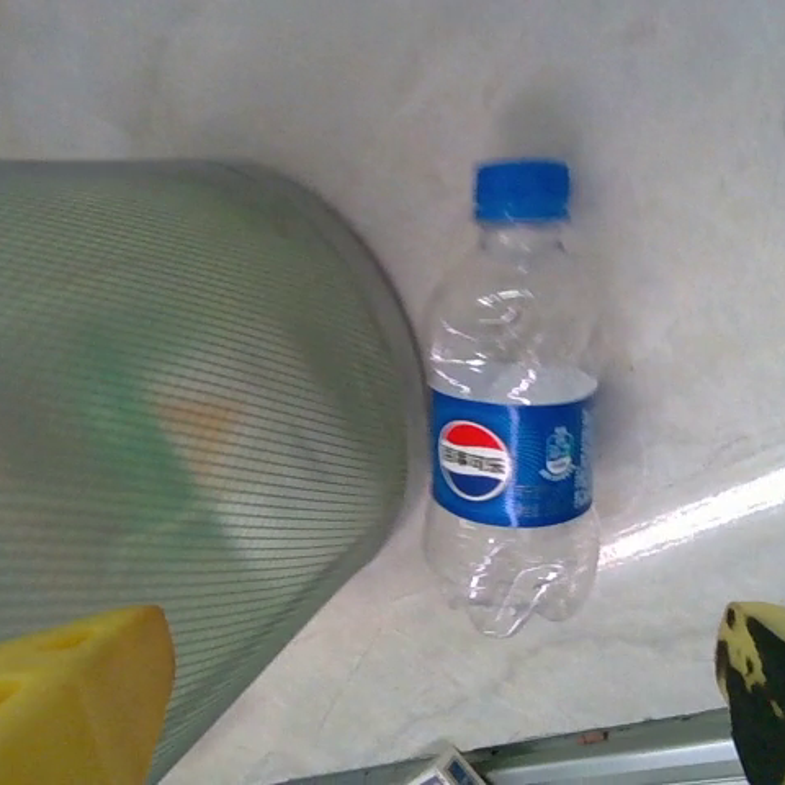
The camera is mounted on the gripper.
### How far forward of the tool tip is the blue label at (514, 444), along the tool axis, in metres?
0.104 metres.

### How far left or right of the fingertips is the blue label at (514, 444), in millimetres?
Estimate: 23 millimetres right.

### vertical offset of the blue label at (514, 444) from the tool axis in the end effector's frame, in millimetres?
Shift 29 millimetres down.

